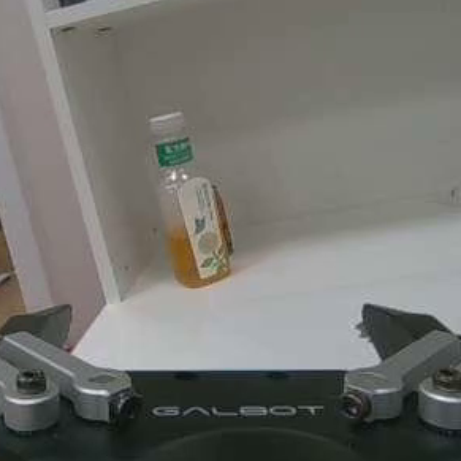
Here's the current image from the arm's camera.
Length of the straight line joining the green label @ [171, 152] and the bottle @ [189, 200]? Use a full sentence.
As the crow flies, the green label @ [171, 152] to the bottle @ [189, 200] is 5.6 centimetres.
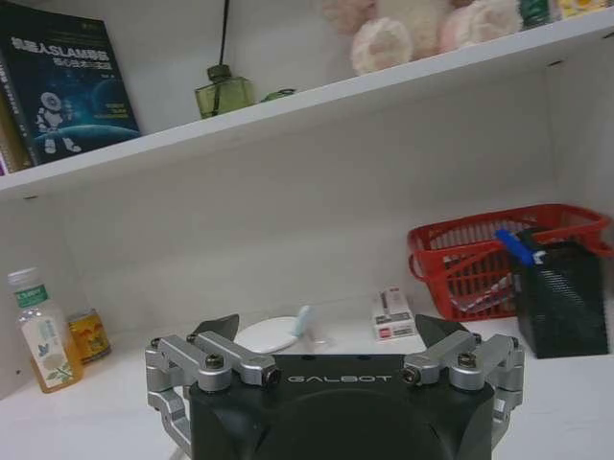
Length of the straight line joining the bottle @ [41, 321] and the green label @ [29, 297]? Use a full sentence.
As the crow flies, the bottle @ [41, 321] to the green label @ [29, 297] is 4.2 centimetres.
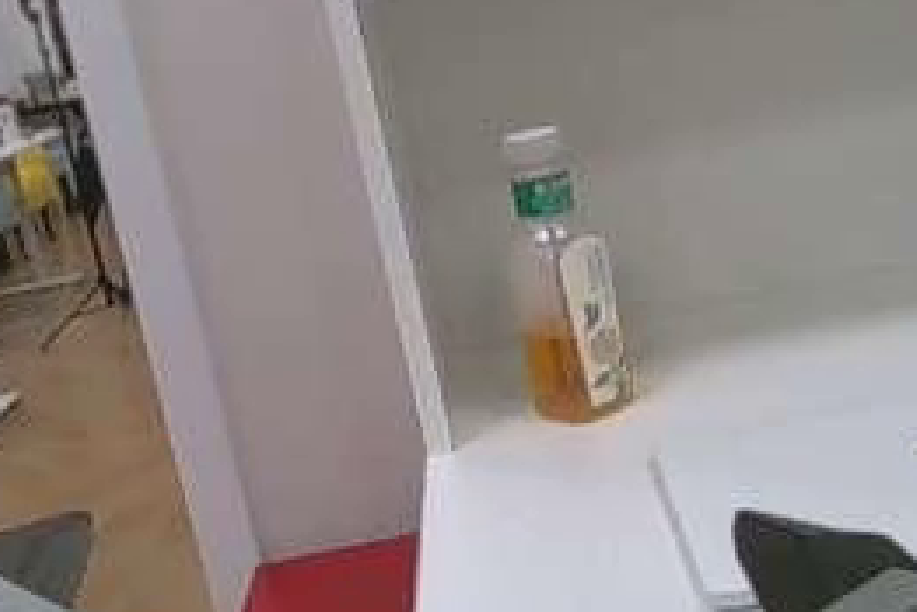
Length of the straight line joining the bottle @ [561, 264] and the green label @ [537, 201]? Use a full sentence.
As the crow flies, the bottle @ [561, 264] to the green label @ [537, 201] is 4.4 centimetres.
